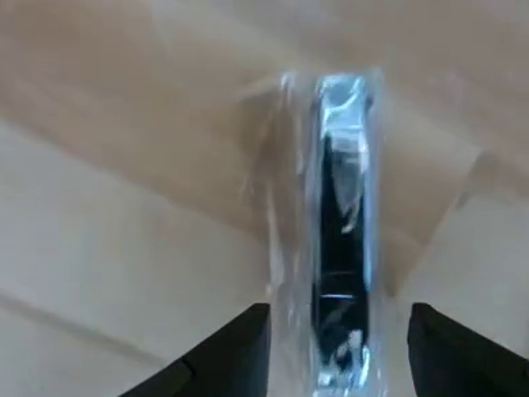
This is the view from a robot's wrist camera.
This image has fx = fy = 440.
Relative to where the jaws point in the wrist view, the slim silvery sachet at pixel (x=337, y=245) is 18 millimeters up.
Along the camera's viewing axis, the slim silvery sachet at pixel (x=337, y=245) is 107 millimeters out.
